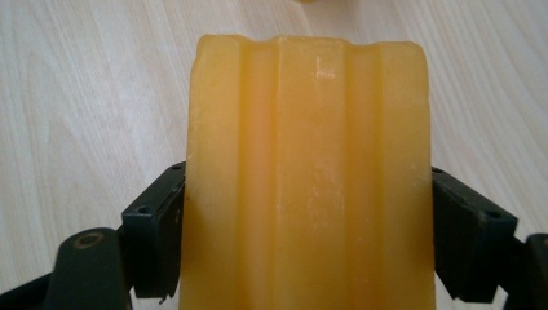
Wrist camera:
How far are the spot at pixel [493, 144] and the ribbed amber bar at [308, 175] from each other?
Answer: 17.1 cm
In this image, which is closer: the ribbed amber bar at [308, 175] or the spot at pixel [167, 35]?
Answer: the ribbed amber bar at [308, 175]
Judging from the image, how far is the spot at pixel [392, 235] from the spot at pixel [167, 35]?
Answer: 16.6 cm
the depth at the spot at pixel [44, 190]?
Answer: 15.5 cm
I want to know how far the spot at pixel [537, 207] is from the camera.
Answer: 17.8 cm
